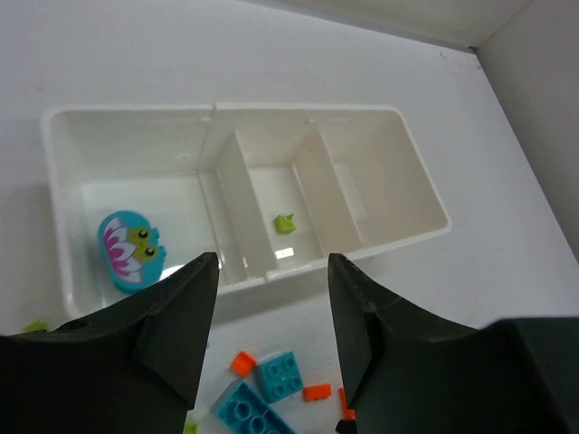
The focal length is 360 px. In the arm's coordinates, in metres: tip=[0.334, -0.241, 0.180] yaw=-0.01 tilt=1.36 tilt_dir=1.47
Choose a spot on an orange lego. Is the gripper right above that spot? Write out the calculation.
Orange lego: pixel (242, 365)
Spot straight below the gripper: (200, 326)
Gap right in the image ≈ 0.037 m
Gap up in the image ≈ -0.030 m
Image right, in the arm's axes = (cos(yaw), sin(yaw)) = (cos(-0.01), sin(-0.01)) = (1.000, -0.010)
Image up, in the arm's axes = (-sin(yaw), cos(yaw)) = (0.010, 1.000)
Move = gap right × image right + gap up × image up = 0.037 × (1.000, -0.010) + (-0.030) × (0.010, 1.000) = (0.037, -0.030) m
New position = tip + move = (0.334, -0.241) + (0.037, -0.030) = (0.371, -0.271) m
Distance to move = √(0.037² + (-0.030)²) = 0.048 m
Lined up (within 0.02 m)? 0.048 ≥ 0.02, so no
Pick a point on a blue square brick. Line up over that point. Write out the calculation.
Blue square brick: pixel (280, 382)
Spot straight below the gripper: (200, 326)
Gap right in the image ≈ 0.067 m
Gap up in the image ≈ -0.042 m
Image right, in the arm's axes = (cos(yaw), sin(yaw)) = (cos(-0.01), sin(-0.01)) = (1.000, -0.010)
Image up, in the arm's axes = (-sin(yaw), cos(yaw)) = (0.010, 1.000)
Move = gap right × image right + gap up × image up = 0.067 × (1.000, -0.010) + (-0.042) × (0.010, 1.000) = (0.067, -0.043) m
New position = tip + move = (0.334, -0.241) + (0.067, -0.043) = (0.401, -0.284) m
Distance to move = √(0.067² + (-0.043)²) = 0.080 m
Lined up already (within 0.02 m)? 0.080 ≥ 0.02, so no
